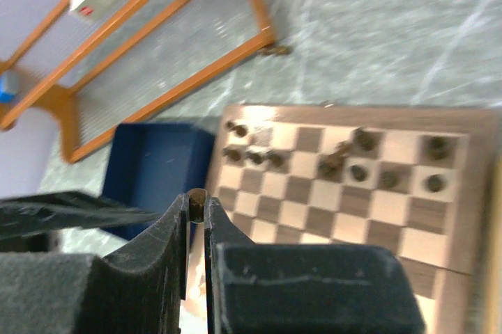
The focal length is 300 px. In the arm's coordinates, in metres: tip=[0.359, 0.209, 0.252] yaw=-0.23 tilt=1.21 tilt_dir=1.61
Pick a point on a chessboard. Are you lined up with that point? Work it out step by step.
Chessboard: pixel (335, 174)
Going straight down, the gripper lands at: (323, 225)
Gap right in the image ≈ 0.017 m
Gap up in the image ≈ 0.054 m
Image right, in the arm's axes = (cos(yaw), sin(yaw)) = (cos(-0.23), sin(-0.23)) = (0.974, -0.228)
Image up, in the arm's axes = (-sin(yaw), cos(yaw)) = (0.228, 0.974)
Move = gap right × image right + gap up × image up = 0.017 × (0.974, -0.228) + 0.054 × (0.228, 0.974) = (0.029, 0.049) m
Target = tip + move = (0.359, 0.209) + (0.029, 0.049) = (0.388, 0.258) m
Distance to move = √(0.029² + 0.049²) = 0.057 m
Lined up (within 0.02 m)? 0.057 ≥ 0.02, so no
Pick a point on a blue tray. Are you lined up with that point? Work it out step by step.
Blue tray: pixel (160, 154)
Going straight down, the gripper lands at: (323, 225)
Gap right in the image ≈ -0.269 m
Gap up in the image ≈ 0.129 m
Image right, in the arm's axes = (cos(yaw), sin(yaw)) = (cos(-0.23), sin(-0.23)) = (0.974, -0.228)
Image up, in the arm's axes = (-sin(yaw), cos(yaw)) = (0.228, 0.974)
Move = gap right × image right + gap up × image up = -0.269 × (0.974, -0.228) + 0.129 × (0.228, 0.974) = (-0.233, 0.187) m
Target = tip + move = (0.359, 0.209) + (-0.233, 0.187) = (0.126, 0.396) m
Distance to move = √((-0.233)² + 0.187²) = 0.299 m
Lined up (within 0.02 m)? 0.299 ≥ 0.02, so no
